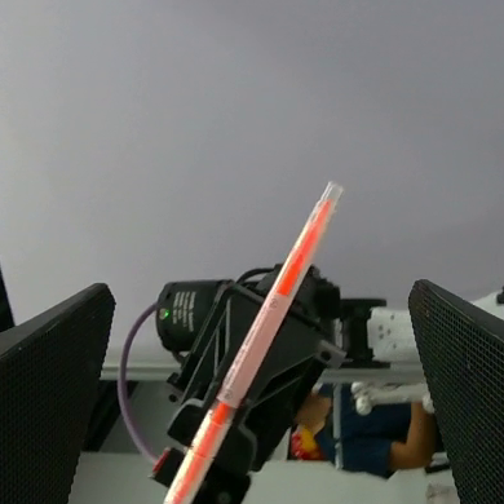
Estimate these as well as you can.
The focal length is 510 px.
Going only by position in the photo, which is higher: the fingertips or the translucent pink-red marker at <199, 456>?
the fingertips
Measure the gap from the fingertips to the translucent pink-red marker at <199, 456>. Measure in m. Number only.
0.084
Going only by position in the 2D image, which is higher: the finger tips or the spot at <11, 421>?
the finger tips
